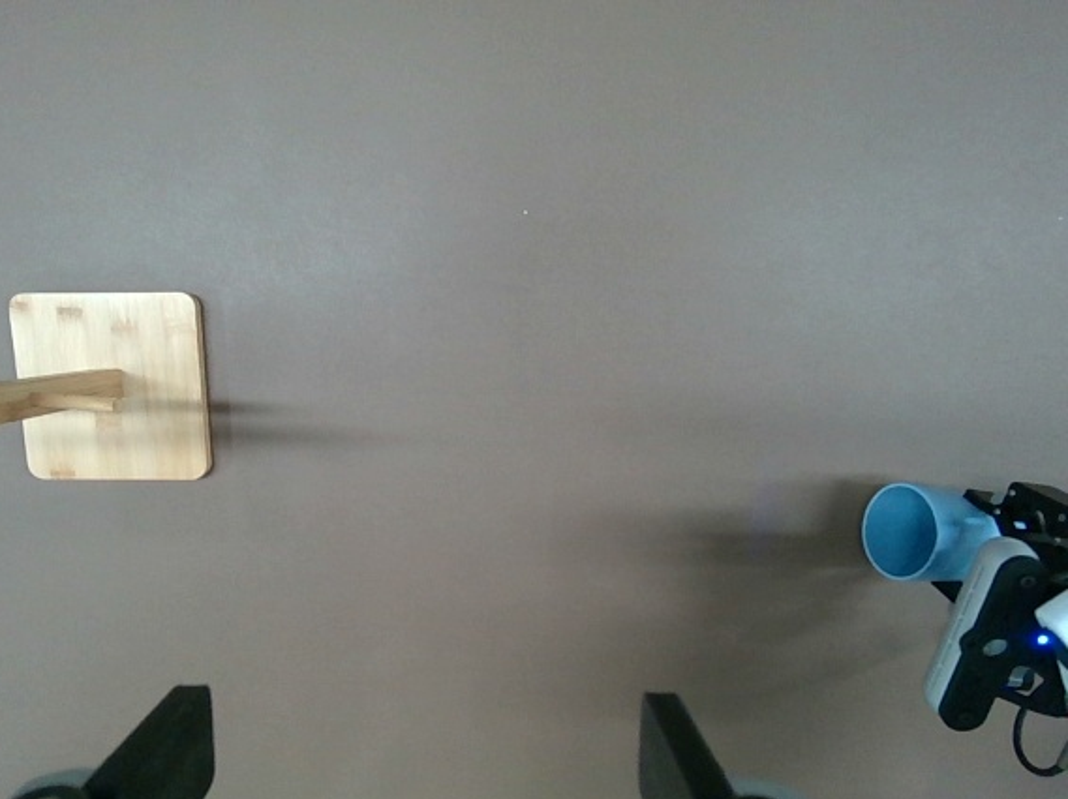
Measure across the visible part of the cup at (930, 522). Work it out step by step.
True span ≈ 7.3 cm
Edges: (930, 486), (930, 580)
Span in pixels = 580 − 486 = 94 px
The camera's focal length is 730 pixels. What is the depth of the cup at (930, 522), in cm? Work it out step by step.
Depth = focal length × true span / span in pixels = 730 × 7.3 / 94 = 56.7 cm
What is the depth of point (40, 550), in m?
0.66
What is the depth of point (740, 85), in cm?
57.3
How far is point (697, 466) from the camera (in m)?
0.63
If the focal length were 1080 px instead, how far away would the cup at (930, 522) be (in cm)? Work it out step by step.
Depth = focal length × true span / span in pixels = 1080 × 7.3 / 94 = 83.9 cm
